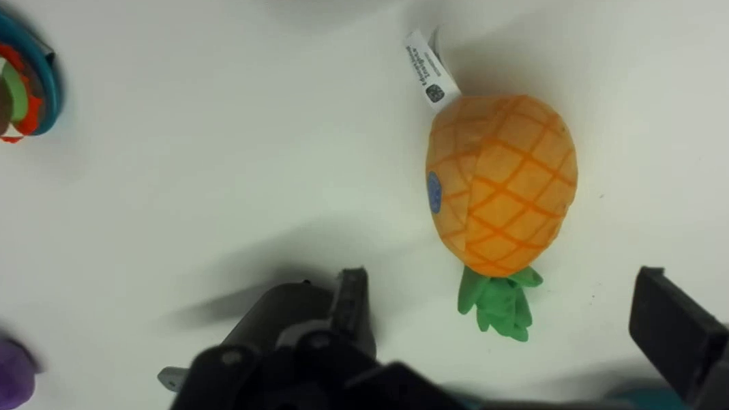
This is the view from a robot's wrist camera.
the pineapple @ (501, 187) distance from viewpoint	23.6 cm.
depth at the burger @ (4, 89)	35.0 cm.
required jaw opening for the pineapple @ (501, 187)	7.6 cm.
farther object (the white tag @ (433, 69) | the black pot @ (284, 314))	The black pot.
